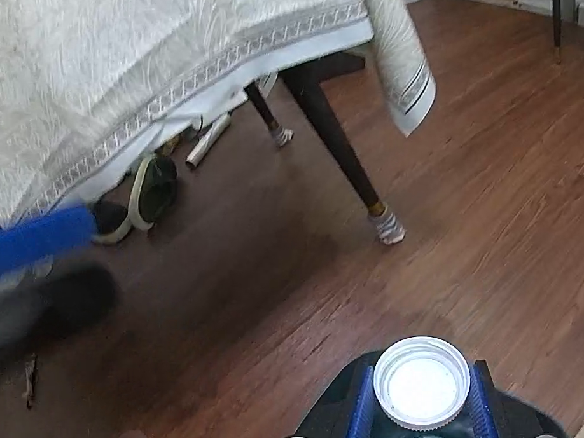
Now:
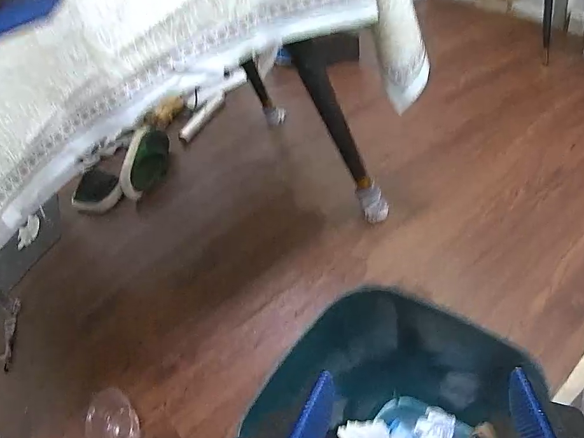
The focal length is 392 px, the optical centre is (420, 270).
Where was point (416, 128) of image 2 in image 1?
[426, 142]
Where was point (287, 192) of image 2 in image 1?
[299, 218]
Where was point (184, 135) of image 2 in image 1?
[191, 159]
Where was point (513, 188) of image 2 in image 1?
[533, 202]
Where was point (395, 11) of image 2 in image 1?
[391, 29]
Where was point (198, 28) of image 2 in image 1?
[173, 72]
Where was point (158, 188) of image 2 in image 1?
[168, 216]
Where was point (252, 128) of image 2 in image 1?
[260, 150]
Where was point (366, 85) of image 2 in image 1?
[374, 94]
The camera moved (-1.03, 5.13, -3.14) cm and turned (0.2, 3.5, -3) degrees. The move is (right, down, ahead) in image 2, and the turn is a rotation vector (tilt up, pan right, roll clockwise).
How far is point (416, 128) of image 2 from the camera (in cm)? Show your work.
Same point in image 1: (426, 142)
Lens distortion: too large to triangulate
Estimated depth ≈ 99.0 cm
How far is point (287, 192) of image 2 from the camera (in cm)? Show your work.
Same point in image 1: (299, 218)
Lens distortion: too large to triangulate
Estimated depth ≈ 86.9 cm
